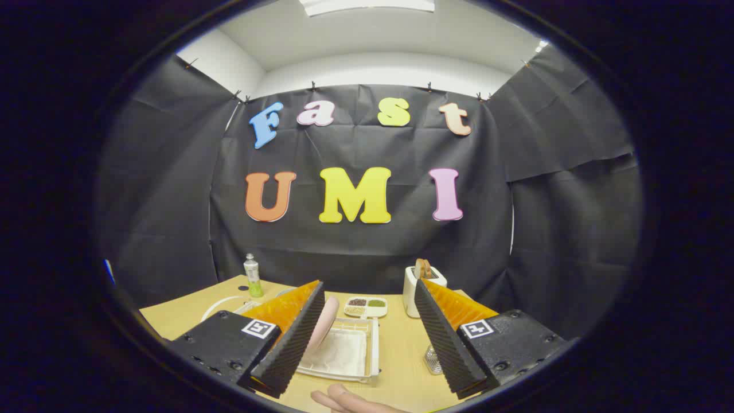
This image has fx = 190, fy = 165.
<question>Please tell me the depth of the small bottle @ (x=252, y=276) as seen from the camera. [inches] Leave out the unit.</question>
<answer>22.3</answer>
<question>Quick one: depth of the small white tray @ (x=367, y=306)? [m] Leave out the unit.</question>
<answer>0.599</answer>
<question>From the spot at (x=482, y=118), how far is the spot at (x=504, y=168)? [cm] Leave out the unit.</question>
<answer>40.5</answer>
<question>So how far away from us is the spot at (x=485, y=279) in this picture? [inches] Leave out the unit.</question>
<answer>32.1</answer>
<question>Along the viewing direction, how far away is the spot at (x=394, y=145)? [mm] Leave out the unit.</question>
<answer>903</answer>
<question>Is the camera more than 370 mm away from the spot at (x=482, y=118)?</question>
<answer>yes</answer>
